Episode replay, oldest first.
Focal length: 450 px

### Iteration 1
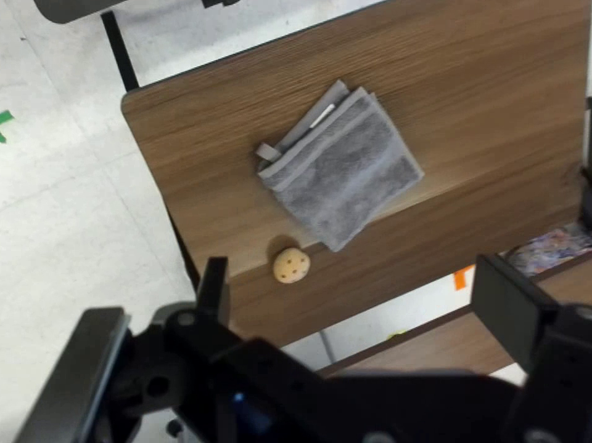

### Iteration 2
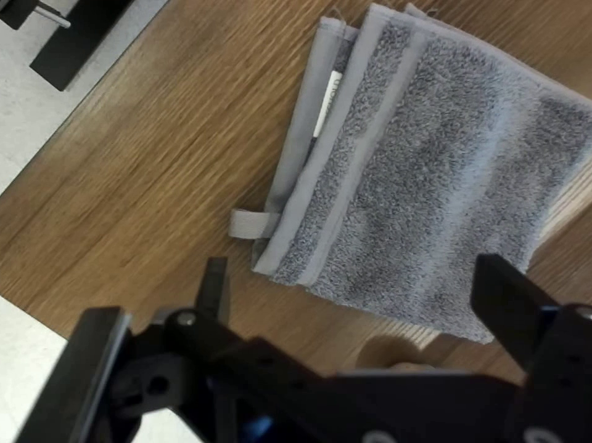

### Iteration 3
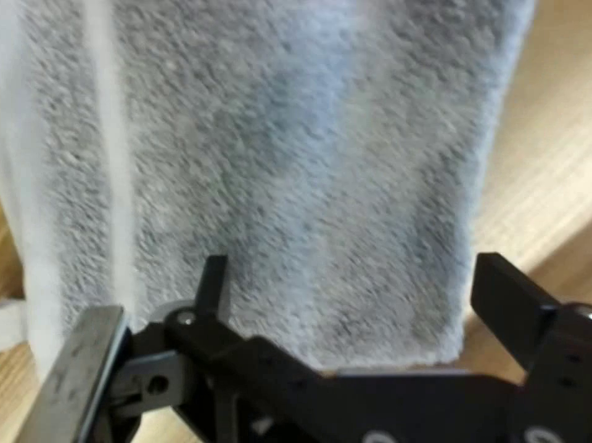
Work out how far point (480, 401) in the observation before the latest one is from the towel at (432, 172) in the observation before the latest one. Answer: 9 inches or so.
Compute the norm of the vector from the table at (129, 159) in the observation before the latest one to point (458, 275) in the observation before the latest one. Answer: Estimated: 9 inches.
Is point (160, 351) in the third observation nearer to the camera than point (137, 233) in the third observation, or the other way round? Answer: Point (160, 351) in the third observation, it seems.
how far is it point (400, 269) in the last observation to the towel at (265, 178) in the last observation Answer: Close to 3 inches.
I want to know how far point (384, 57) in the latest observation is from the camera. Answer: I'd say 6 inches.
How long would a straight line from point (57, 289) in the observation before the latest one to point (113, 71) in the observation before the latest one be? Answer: They're about 6 inches apart.
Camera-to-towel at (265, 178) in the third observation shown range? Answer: Close to 7 inches.
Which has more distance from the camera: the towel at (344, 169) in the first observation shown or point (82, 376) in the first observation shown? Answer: I think the towel at (344, 169) in the first observation shown.
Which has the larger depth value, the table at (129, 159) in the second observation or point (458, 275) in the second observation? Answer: I think point (458, 275) in the second observation.
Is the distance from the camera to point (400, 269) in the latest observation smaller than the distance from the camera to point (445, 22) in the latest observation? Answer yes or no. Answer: No
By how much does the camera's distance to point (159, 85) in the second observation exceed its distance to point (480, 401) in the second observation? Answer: It's 7 inches farther away.
